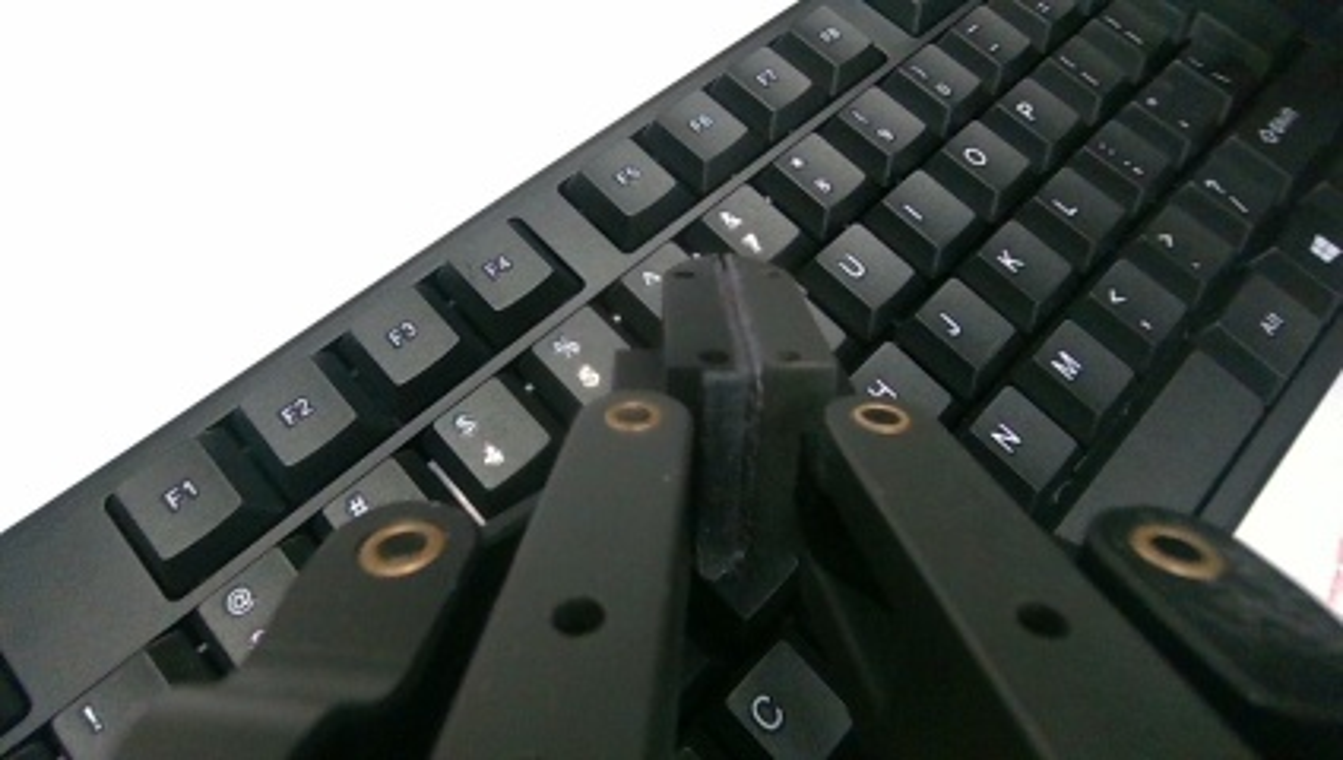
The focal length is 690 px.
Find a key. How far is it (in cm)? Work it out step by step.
Location: (194, 508)
Edges: (156, 460), (229, 555)
Size in pixels = √((229 − 156)² + (555 − 460)²) = 120 px
Real size ≈ 1.8 cm
Distance from the camera = focal length × real size ÷ size in pixels = 690 × 1.8 ÷ 120 = 10.3 cm
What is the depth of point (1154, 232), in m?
0.129
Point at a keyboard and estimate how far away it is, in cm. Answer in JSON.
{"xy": [1167, 216], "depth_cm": 13.0}
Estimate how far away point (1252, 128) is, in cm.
14.2
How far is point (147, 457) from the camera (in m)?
0.100
